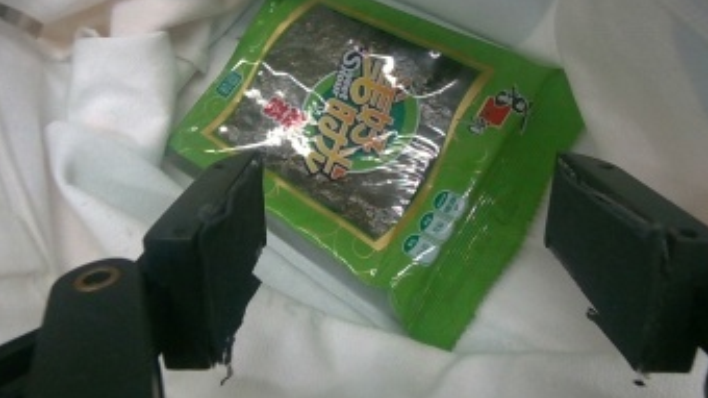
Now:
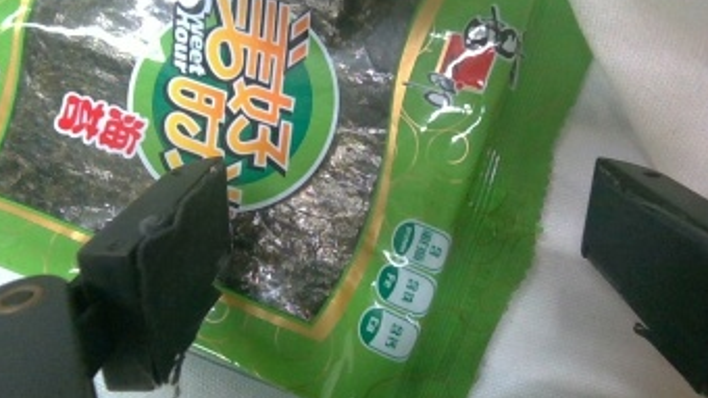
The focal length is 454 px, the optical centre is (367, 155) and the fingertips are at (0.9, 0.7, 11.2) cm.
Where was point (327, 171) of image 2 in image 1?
[404, 158]
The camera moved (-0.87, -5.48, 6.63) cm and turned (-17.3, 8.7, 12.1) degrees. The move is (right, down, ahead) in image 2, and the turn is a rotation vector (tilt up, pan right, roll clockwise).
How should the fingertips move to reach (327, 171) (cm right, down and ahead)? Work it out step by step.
Match in image 1: (404, 158)
Lens distortion: small
Without the rotation = (404, 158) rotated by (17.3, -8.7, -12.1) degrees = (320, 17)
Disparity in y = 17 − 171 = -154 px
Pixels from centre = 17 − 155 = -138 px
Depth = (focal length × move down − pixels from centre × move ahead) ÷ disparity = (454 × (-5.48) − (-138) × 6.63) ÷ (-154) = (-2487.92 − (-914.94)) ÷ (-154) = -1572.98 ÷ (-154) = 10.2 cm
Right of the camera = (x − centre x) × depth ÷ focal length = (327 − 367) × 10.2 ÷ 454 = -0.9 cm
Down from the camera = (y − centre y) × depth ÷ focal length = (171 − 155) × 10.2 ÷ 454 = 0.4 cm
From the fingertips = (right, down, depth) − fingertips = (-0.9, 0.4, 10.2) − (0.9, 0.7, 11.2) = (-1.8, -0.3, -1.0) cm
Would closing now pinch that exact spot? yes
